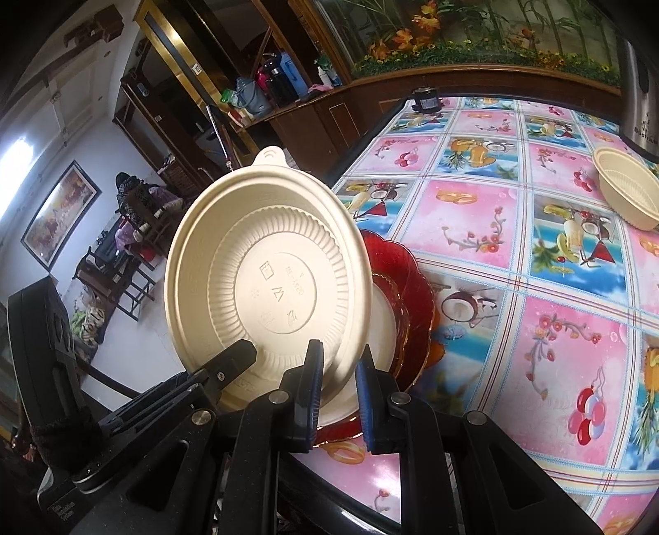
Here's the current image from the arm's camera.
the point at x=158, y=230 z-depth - 2358 millimetres
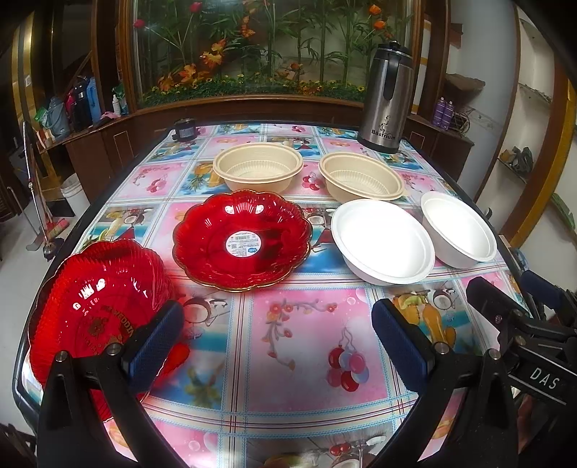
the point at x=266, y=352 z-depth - 172 millimetres
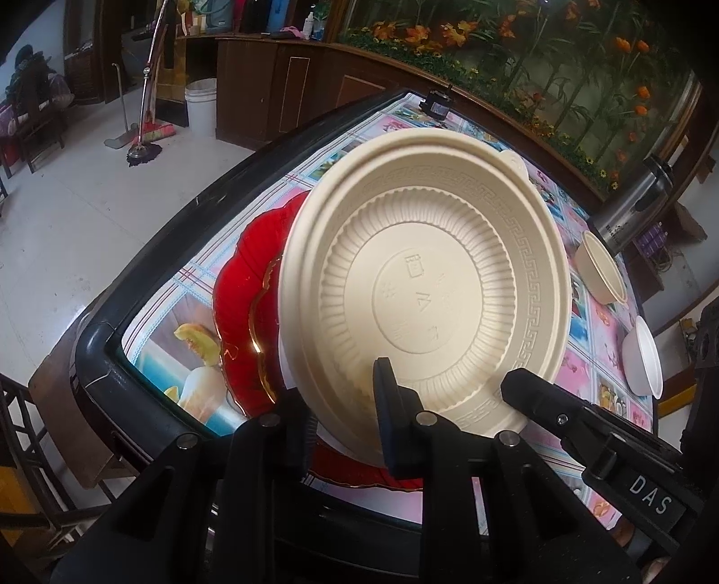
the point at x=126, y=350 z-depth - 128 millimetres
